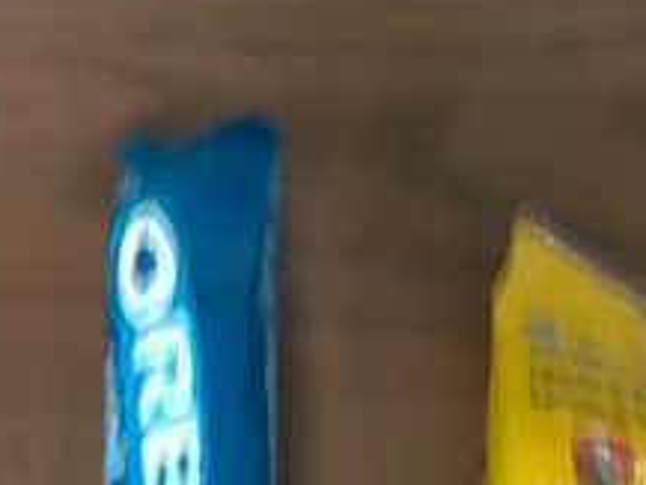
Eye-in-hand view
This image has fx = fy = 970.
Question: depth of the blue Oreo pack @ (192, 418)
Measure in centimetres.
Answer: The camera's distance to the blue Oreo pack @ (192, 418) comes out to 21.6 centimeters.

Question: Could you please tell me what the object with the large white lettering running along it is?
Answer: It is a pack of Oreo cookies.

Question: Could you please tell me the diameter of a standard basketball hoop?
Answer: A standard basketball hoop is 18 inches, or about 46 centimetres, in diameter.

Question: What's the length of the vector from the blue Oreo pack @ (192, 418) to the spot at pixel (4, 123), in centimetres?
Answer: The actual distance between the blue Oreo pack @ (192, 418) and the spot at pixel (4, 123) is close to 11.4 centimeters.

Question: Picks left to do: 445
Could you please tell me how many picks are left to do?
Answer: There are 445 picks left to do.

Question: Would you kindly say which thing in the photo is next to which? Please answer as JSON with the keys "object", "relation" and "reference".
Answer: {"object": "yellow packet", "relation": "next to", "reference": "blue Oreo pack"}

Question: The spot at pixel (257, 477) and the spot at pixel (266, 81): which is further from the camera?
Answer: Ranking the spot at pixel (257, 477) and the spot at pixel (266, 81) by depth, the farther comes out as the spot at pixel (266, 81).

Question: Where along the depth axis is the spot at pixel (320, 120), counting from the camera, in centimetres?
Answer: The distance between the lens and the spot at pixel (320, 120) is 28.8 centimeters.

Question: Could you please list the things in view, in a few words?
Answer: Blue Oreo pack, yellow packet, brown surface

